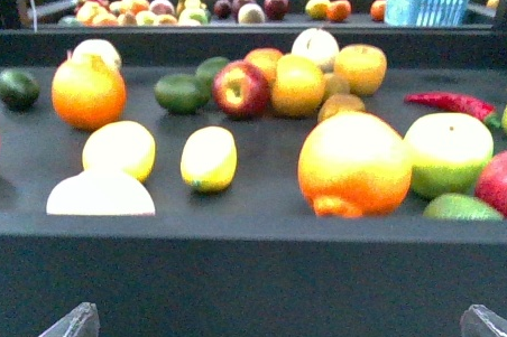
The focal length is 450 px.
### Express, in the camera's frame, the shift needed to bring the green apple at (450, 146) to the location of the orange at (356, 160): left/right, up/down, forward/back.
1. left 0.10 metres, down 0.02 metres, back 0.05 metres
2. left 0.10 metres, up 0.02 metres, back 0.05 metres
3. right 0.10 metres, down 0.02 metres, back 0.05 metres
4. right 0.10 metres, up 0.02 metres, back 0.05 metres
1.

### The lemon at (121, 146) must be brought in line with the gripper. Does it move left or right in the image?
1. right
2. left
1.

